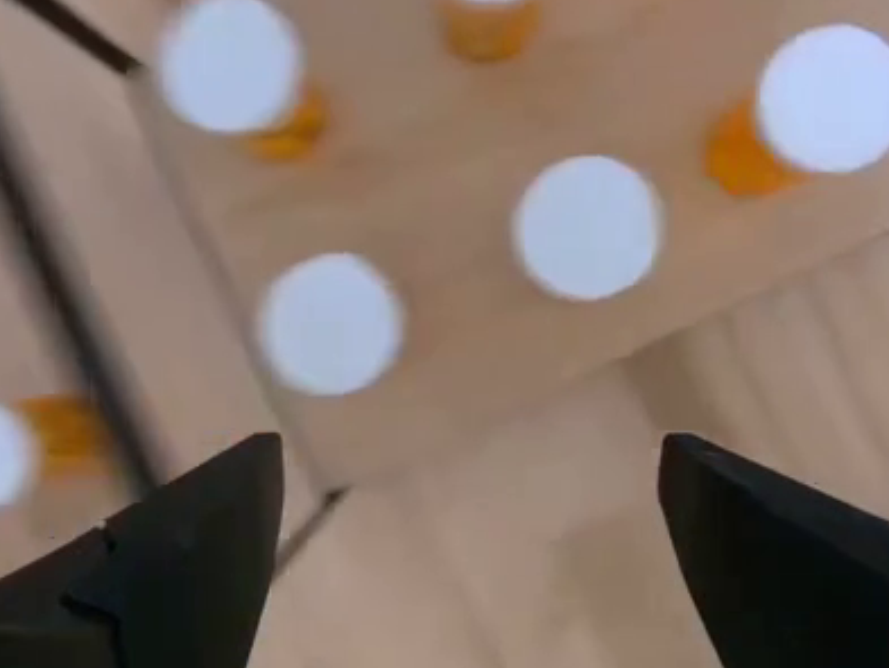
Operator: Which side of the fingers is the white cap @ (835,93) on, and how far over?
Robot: 11.9 centimeters to the right
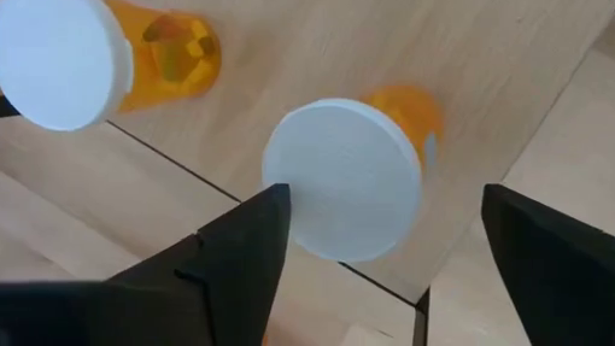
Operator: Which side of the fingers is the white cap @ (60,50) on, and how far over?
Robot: 9.8 centimeters to the left
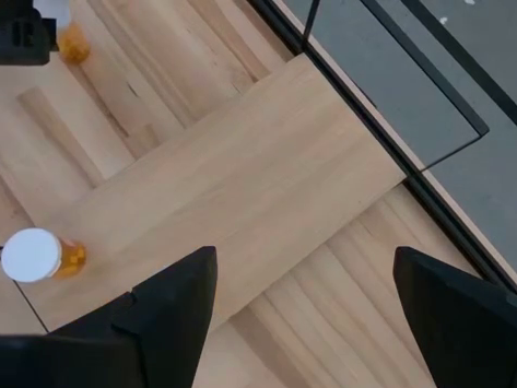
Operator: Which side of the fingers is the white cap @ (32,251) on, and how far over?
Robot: 21.7 centimeters to the left
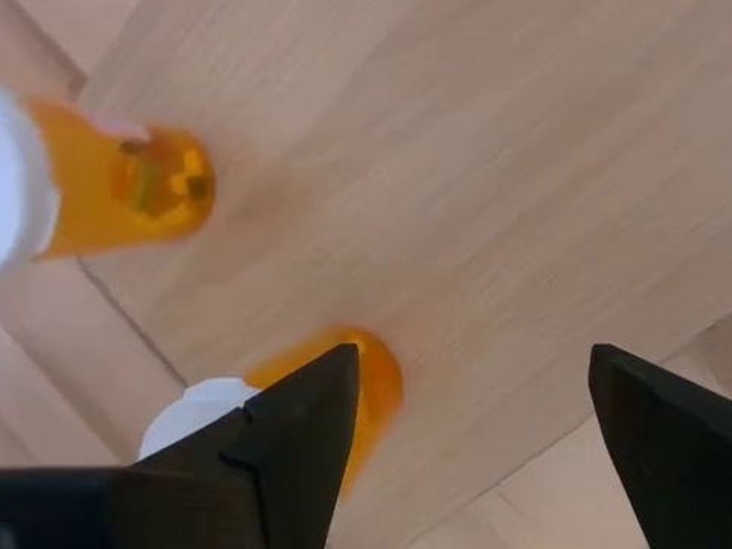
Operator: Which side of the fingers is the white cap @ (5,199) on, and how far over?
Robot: 10.2 centimeters to the left
